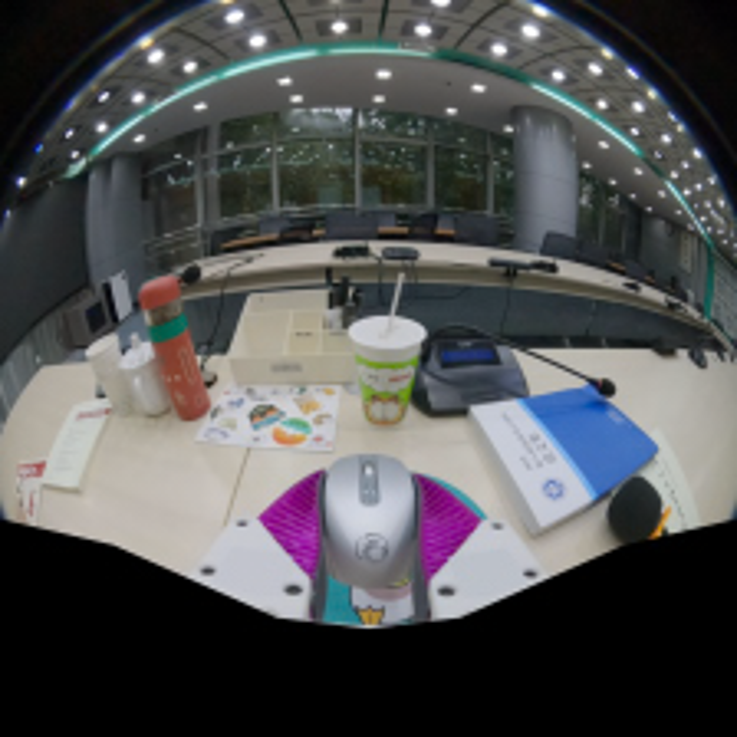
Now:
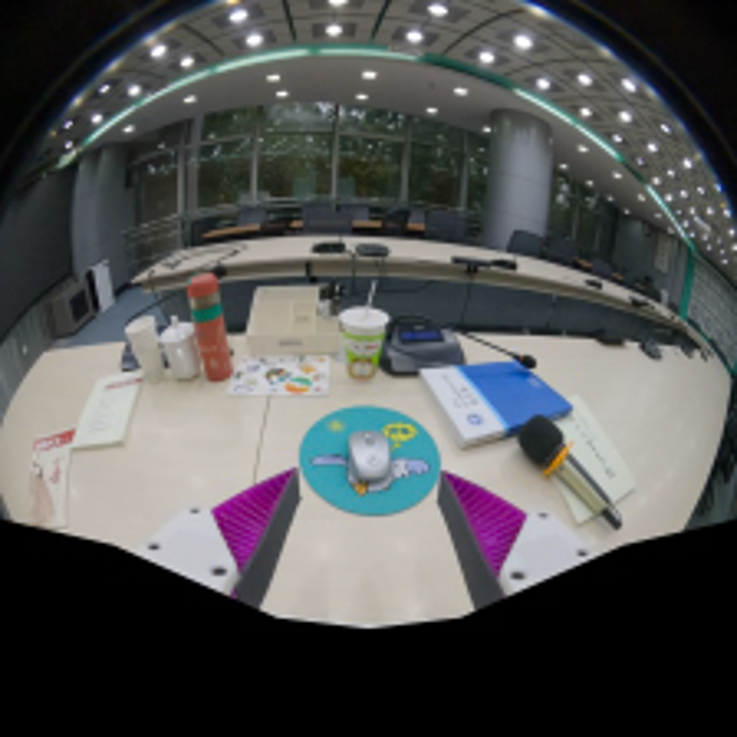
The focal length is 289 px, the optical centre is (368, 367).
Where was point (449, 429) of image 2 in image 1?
[516, 506]
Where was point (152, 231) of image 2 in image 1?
[176, 241]
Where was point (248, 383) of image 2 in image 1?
[224, 425]
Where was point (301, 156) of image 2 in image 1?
[323, 166]
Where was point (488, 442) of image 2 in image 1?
[568, 520]
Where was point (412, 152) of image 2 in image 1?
[436, 158]
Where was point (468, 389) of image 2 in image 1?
[540, 437]
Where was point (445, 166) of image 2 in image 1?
[470, 171]
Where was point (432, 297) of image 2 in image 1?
[468, 306]
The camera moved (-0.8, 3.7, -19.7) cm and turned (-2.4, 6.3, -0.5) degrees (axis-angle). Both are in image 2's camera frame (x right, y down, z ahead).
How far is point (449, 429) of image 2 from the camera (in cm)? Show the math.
Match in image 1: (516, 506)
Lens distortion: too large to triangulate
Estimated depth ≈ 48.6 cm
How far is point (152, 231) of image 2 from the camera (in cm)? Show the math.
Match in image 1: (176, 241)
Lens distortion: too large to triangulate
Estimated depth ≈ 358.6 cm
